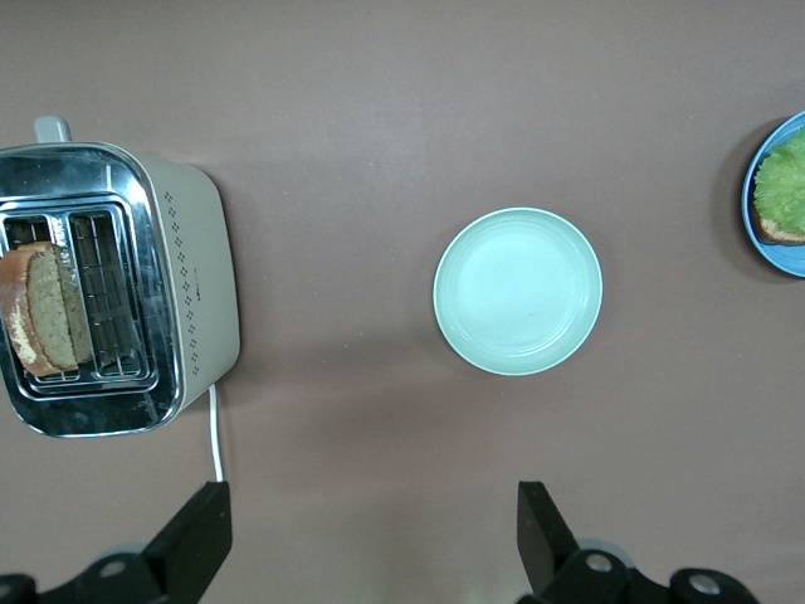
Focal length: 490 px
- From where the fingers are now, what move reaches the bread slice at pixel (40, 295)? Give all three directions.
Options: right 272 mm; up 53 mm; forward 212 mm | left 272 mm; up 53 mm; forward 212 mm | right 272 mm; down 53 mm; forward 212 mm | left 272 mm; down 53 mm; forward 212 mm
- left 272 mm; up 53 mm; forward 212 mm
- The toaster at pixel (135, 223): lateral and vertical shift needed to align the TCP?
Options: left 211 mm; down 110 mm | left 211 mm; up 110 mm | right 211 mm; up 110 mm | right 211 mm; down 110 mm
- left 211 mm; up 110 mm
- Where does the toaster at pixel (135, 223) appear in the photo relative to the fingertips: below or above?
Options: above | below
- above
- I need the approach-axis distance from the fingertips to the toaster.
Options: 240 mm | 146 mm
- 240 mm
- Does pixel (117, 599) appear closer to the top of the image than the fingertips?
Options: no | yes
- no
